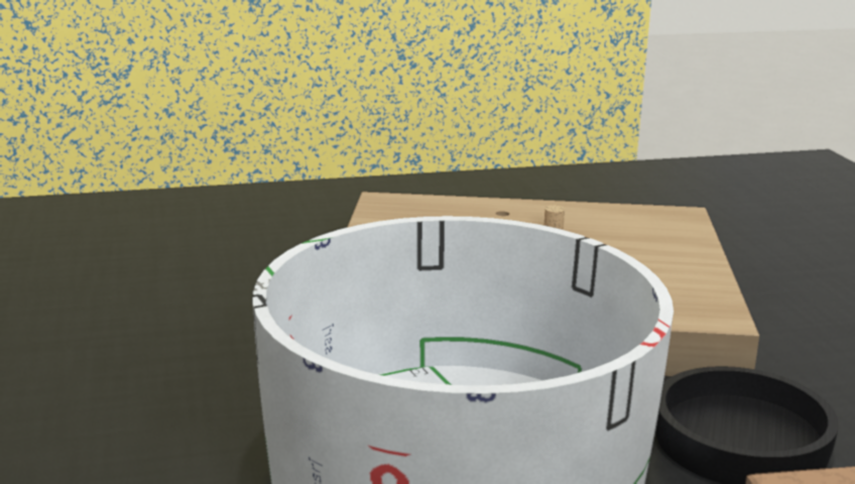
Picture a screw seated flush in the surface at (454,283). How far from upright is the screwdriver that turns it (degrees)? 87
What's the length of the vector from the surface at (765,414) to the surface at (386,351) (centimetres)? 11.5
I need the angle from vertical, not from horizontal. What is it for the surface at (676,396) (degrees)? 3
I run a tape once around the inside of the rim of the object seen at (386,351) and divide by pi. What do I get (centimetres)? 10.1
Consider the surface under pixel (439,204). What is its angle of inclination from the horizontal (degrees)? 0
